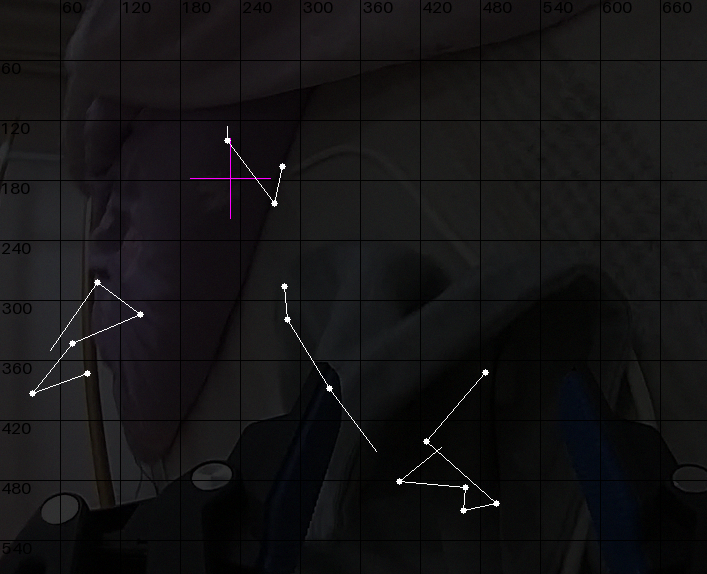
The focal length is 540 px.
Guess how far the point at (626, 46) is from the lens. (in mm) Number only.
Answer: 149
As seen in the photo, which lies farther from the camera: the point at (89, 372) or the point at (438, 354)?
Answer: point at (89, 372)
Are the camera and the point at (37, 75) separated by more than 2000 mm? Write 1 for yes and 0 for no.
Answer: 1
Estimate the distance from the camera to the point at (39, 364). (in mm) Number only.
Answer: 1899
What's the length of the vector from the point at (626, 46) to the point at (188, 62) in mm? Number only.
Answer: 289
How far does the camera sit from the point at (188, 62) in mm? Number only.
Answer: 335
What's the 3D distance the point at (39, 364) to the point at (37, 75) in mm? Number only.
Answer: 1701
